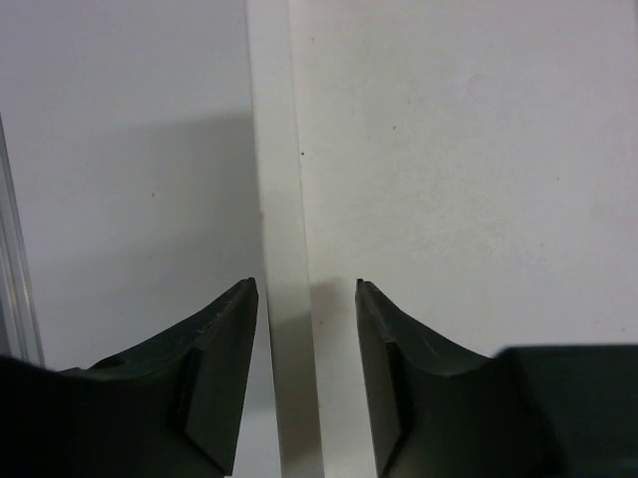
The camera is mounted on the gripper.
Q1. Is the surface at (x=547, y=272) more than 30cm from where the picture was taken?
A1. no

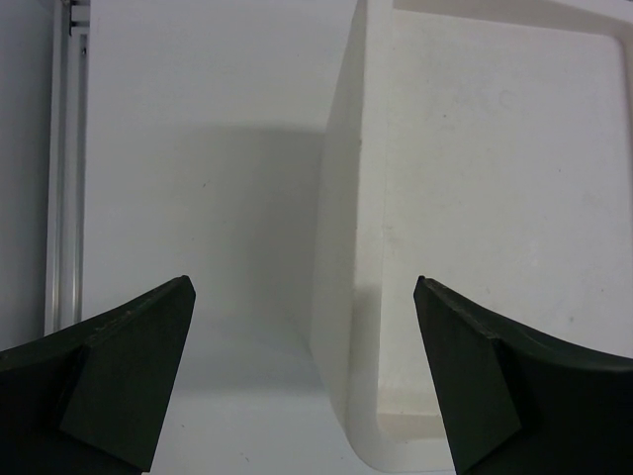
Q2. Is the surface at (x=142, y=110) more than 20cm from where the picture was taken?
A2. yes

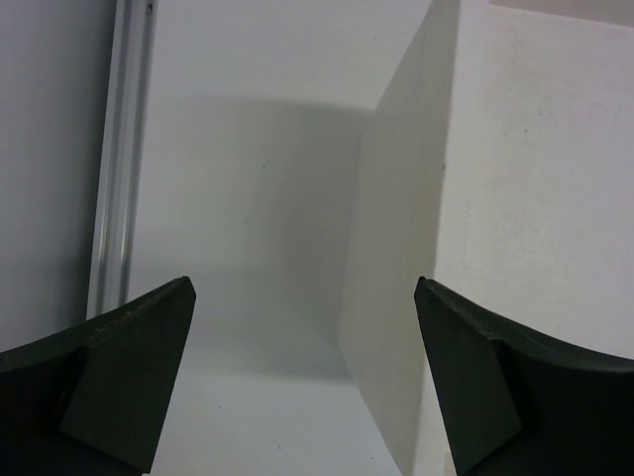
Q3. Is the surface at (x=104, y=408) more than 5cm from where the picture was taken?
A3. yes

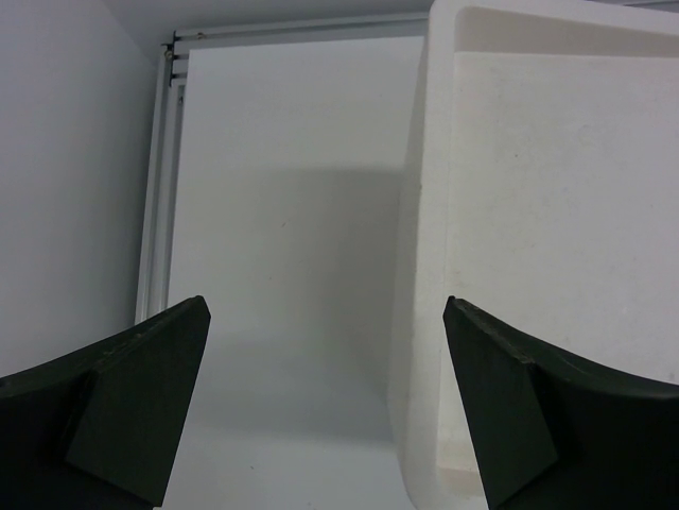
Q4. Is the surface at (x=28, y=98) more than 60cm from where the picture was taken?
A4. no

